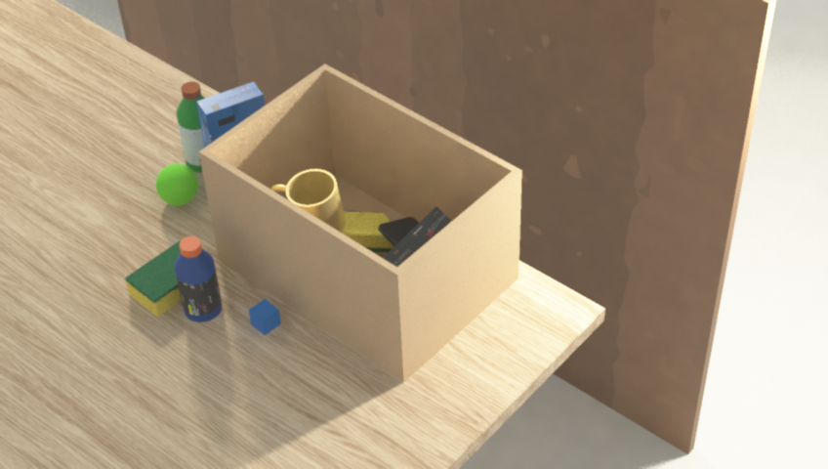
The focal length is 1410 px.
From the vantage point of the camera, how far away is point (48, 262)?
2168mm

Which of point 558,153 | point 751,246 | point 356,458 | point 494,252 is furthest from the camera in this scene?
point 751,246

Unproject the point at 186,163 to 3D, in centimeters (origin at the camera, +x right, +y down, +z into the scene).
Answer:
(-37.2, -11.6, 230.8)

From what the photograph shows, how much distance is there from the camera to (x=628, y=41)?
2.231 m

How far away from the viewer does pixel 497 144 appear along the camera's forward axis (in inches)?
102.49

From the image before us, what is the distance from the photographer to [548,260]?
270.4cm

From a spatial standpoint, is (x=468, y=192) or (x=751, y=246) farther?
(x=751, y=246)

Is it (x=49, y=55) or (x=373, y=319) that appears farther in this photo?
(x=49, y=55)

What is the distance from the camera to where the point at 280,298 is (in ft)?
6.865

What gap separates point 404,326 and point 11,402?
0.568m

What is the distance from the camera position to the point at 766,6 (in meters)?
2.010

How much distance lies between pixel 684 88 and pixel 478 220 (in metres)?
0.485

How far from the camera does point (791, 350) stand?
115.87 inches

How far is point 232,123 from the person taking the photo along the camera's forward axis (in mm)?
2195

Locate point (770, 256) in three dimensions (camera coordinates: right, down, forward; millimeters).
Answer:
(796, 49, 3137)

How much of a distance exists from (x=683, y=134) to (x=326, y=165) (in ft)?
1.895

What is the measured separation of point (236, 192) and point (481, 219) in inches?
13.91
